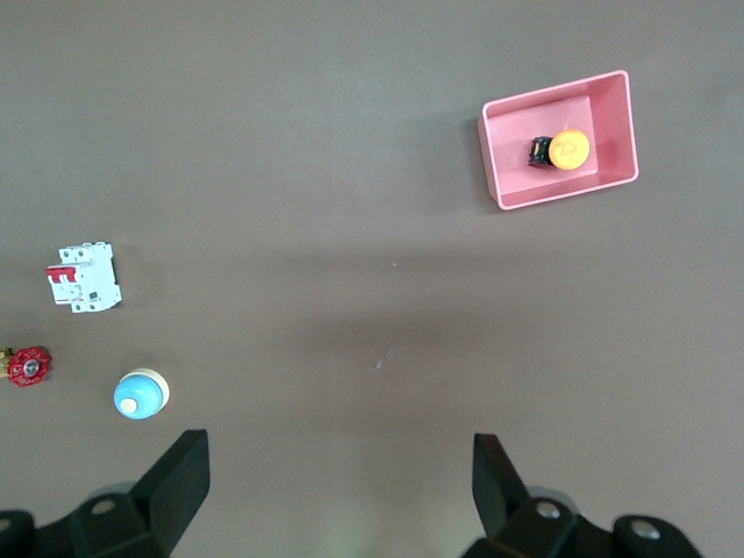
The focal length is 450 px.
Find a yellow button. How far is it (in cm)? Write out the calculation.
Position in the image: (570, 145)
Edges: (549, 149), (588, 149)
Apparent span = 588 - 549 = 39 px
Actual span: about 3.8 cm
Distance = focal length * actual span / apparent span = 450 * 3.8 / 39 = 43.8 cm
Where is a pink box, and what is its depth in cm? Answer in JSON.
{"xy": [593, 105], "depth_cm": 49.7}
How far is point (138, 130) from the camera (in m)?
0.525
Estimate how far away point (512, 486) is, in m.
0.116
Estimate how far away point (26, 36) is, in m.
0.505
